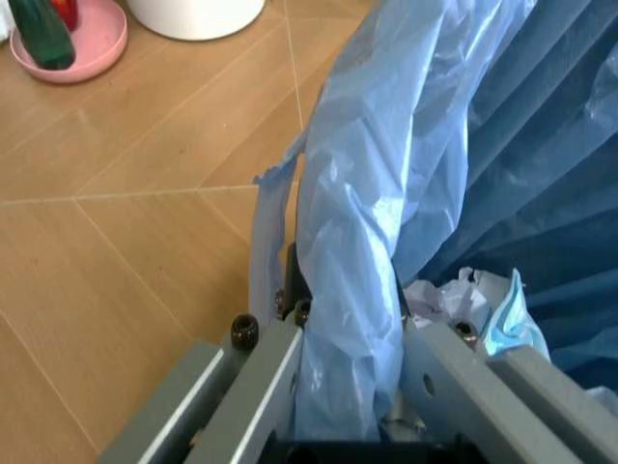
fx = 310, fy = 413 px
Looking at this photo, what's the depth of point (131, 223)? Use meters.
Somewhere near 0.482 m.
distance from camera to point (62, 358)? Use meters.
I'd say 0.391 m.
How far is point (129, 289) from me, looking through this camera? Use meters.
Somewhere near 0.438 m.
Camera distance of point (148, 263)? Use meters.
Depth: 0.458 m.
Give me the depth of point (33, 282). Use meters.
0.426 m.
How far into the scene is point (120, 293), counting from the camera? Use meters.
About 0.435 m.
